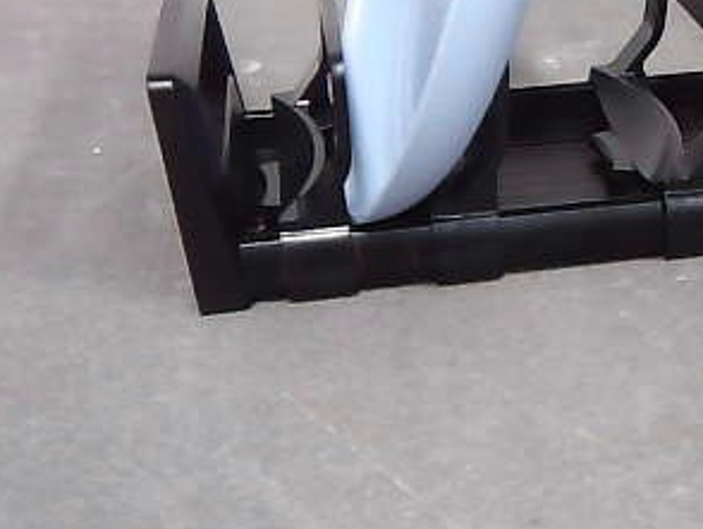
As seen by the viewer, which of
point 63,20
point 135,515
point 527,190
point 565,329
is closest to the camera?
point 135,515

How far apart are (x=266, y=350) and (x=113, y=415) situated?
1.96 inches

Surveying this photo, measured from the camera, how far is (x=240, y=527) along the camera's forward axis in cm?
28.2

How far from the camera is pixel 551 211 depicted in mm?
366

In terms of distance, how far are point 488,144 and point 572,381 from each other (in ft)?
0.289

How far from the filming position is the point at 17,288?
39.2 centimetres

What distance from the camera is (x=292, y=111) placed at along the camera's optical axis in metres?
0.438

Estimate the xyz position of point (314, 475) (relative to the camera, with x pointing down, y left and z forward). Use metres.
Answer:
(0.057, 0.010, 0.296)

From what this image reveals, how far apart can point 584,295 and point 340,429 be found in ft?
0.325

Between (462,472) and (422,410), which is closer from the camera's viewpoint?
(462,472)

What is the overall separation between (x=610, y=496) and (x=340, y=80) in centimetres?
20.6

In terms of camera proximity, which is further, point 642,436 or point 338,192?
point 338,192

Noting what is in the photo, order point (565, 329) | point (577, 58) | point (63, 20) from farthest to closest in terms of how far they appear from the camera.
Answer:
point (63, 20) → point (577, 58) → point (565, 329)

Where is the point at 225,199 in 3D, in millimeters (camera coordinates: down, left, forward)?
(-20, 38, 354)

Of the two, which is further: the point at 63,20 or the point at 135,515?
the point at 63,20

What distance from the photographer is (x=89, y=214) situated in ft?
1.415

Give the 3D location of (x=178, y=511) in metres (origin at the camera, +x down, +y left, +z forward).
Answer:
(0.065, 0.045, 0.290)

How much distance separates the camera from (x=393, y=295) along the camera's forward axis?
0.366m

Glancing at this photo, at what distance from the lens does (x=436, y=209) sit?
0.365 m

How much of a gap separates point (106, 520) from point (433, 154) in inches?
5.36

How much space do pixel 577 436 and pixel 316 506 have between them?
2.95 inches

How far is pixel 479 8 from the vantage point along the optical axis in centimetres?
28.2

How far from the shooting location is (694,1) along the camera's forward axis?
398mm
